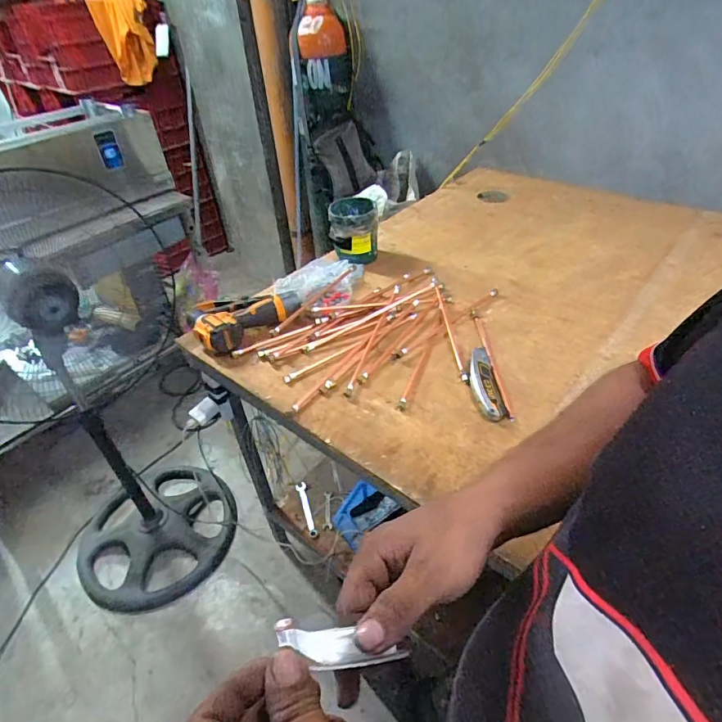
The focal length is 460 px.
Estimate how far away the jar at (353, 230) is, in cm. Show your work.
Edges: (354, 196), (354, 263)
True size across the line of sight ≈ 16.3 cm
Apparent size = 263 − 196 = 67 px
Distance = focal length × true size ÷ apparent size = 460 × 16.3 ÷ 67 = 111.9 cm
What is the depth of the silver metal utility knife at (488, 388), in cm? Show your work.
Edges: (472, 350), (497, 422)
True size across the line of sight ≈ 12.9 cm
Apparent size = √((497 − 472)² + (422 − 350)²) = 76 px
Distance = focal length × true size ÷ apparent size = 460 × 12.9 ÷ 76 = 78.1 cm
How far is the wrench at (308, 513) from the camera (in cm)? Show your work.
Edges: (299, 482), (316, 538)
True size across the line of sight ≈ 16.5 cm
Apparent size = √((316 − 299)² + (538 − 482)²) = 59 px
Distance = focal length × true size ÷ apparent size = 460 × 16.5 ÷ 59 = 128.6 cm
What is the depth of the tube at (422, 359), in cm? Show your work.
Edges: (441, 318), (400, 410)
True size across the line of sight ≈ 18.5 cm
Apparent size = √((441 − 400)² + (410 − 318)²) = 101 px
Distance = focal length × true size ÷ apparent size = 460 × 18.5 ÷ 101 = 84.3 cm
